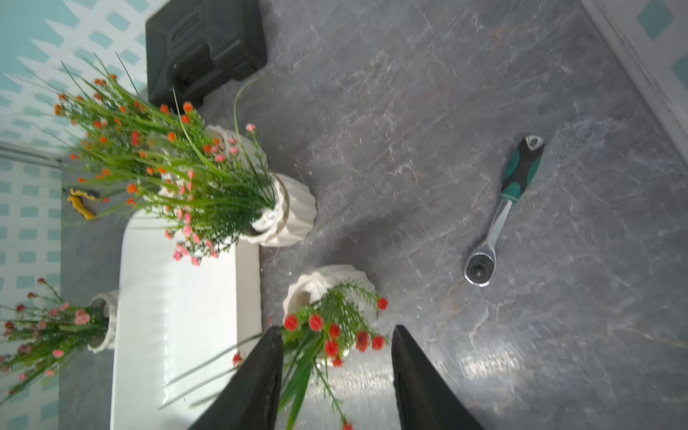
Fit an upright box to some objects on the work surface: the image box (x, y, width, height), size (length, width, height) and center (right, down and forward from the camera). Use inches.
- green ratchet wrench: [464, 135, 80, 152]; [5.9, 1.1, 0.8]; [6.4, -0.1, 10.0] in

